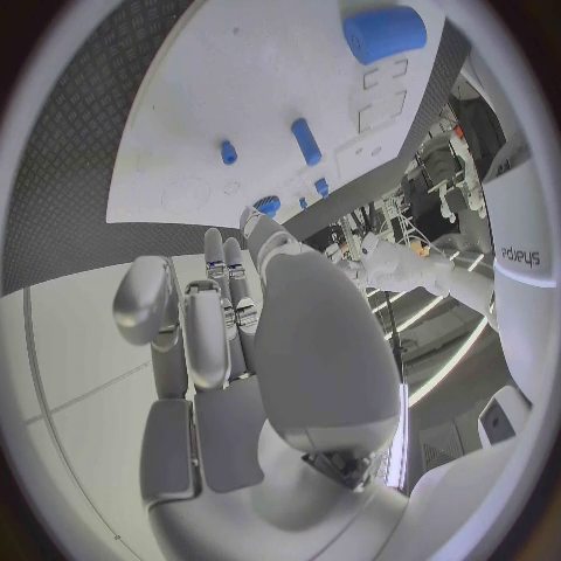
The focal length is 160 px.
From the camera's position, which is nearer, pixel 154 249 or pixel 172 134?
pixel 172 134

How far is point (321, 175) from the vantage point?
25.8 cm

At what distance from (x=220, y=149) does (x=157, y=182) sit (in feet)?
0.24

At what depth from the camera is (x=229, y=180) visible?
18.0 cm

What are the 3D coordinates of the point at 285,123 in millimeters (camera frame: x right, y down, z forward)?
(10, -127, 129)

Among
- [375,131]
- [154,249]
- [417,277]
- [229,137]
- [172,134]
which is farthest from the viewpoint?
[417,277]

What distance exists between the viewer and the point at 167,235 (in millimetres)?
224

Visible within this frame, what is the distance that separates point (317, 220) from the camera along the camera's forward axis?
54.4 cm

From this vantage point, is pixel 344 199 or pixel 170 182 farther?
pixel 344 199

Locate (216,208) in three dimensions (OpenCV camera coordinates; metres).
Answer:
(-0.092, -0.089, 0.225)

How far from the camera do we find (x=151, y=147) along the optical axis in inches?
3.44

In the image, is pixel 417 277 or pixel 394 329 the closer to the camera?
pixel 417 277

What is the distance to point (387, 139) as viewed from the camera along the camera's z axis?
0.634 ft

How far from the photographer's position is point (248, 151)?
148 mm

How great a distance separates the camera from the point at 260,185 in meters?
0.22

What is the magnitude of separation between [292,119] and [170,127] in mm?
114

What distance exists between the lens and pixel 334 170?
251mm

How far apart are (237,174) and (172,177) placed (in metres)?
0.08

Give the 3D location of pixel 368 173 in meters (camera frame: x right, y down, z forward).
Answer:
(0.232, -0.214, 0.320)

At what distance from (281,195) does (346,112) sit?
0.544 ft

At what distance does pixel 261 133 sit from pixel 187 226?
0.572 feet

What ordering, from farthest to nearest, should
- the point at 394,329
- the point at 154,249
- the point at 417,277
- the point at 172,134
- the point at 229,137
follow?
the point at 394,329 → the point at 417,277 → the point at 154,249 → the point at 229,137 → the point at 172,134

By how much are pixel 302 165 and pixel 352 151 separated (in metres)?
0.09
